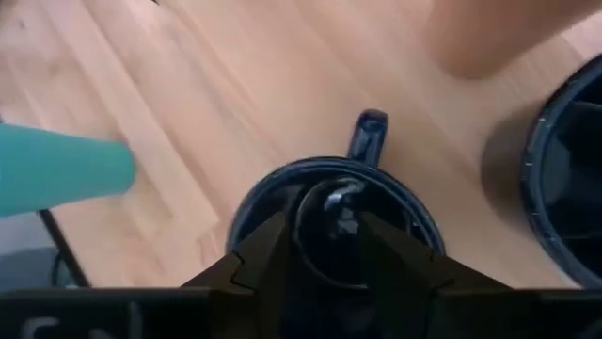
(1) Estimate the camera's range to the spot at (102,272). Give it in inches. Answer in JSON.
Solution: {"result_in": 14}
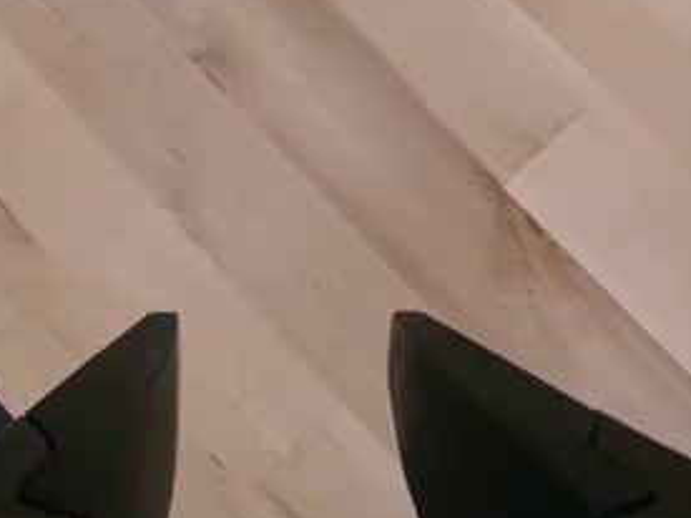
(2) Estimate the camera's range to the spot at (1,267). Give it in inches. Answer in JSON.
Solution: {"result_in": 12}
